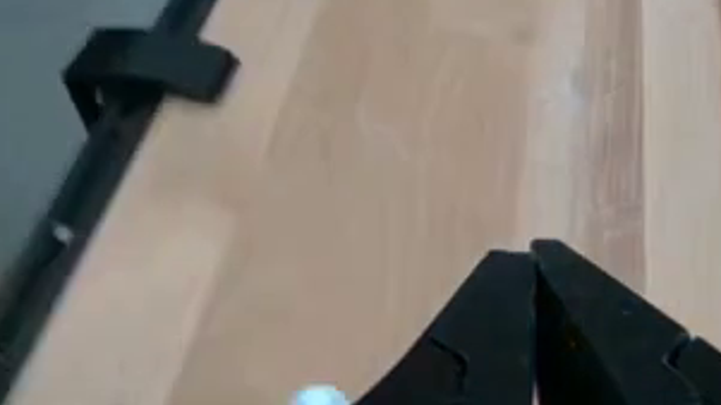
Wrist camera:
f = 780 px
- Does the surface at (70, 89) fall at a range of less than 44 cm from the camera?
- yes
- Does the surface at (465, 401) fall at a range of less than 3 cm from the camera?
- no
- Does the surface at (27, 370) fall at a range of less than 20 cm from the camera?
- no
